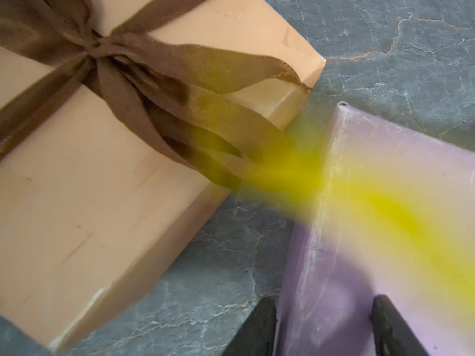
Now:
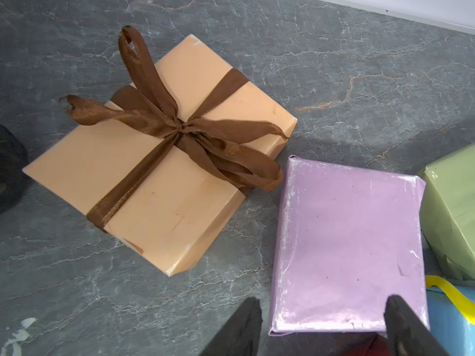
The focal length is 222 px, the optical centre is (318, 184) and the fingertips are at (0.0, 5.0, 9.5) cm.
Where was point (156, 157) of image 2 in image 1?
[38, 103]
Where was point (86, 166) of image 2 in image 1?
out of view
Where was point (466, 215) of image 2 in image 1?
out of view
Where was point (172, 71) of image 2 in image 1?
out of view
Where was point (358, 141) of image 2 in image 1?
[405, 114]
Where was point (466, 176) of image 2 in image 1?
out of view
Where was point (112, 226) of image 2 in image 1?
out of view
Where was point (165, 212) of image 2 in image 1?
[54, 219]
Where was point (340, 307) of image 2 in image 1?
out of view
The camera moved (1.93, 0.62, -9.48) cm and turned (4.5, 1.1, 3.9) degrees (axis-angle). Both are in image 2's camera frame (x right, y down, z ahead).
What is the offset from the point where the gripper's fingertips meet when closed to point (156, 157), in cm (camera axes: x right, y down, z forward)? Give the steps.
Same point in image 1: (38, 103)
Lens distortion: small
With the camera's turn undone = (38, 103) rotated by (-4.5, -1.1, -3.9) degrees = (29, 140)
Shift in x = 29 - 156 = -127 px
Pixels from centre = 29 - 318 = -289 px
Depth = (focal length · move right - pixels from centre · move ahead) / shift = (222 · 1.93 - (-289) · (-9.48)) / (-127) = (428.46 - 2739.72) / (-127) = -2311.26 / (-127) = 18.2 cm
Right of the camera = (x - centre x) · depth / focal length = (156 - 318) · 18.2 / 222 = -13.3 cm
Down from the camera = (y - centre y) · depth / focal length = (157 - 184) · 18.2 / 222 = -2.2 cm
From the fingertips = (right, down, depth) - fingertips = (-13.3, -2.2, 18.2) - (0.0, 5.0, 9.5) = (-13.3, -7.2, 8.7) cm
Between the fingers? no
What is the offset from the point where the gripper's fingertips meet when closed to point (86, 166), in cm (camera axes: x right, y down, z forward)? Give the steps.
Same point in image 1: out of view, so can't triangulate
Depth ≈ 17.1 cm
Right of the camera = (x - centre x) · depth / focal length = (86 - 318) · 17.1 / 222 = -17.9 cm
Down from the camera = (y - centre y) · depth / focal length = (166 - 184) · 17.1 / 222 = -1.4 cm
From the fingertips = (right, down, depth) - fingertips = (-17.9, -1.4, 17.1) - (0.0, 5.0, 9.5) = (-17.9, -6.4, 7.6) cm
Between the fingers? no
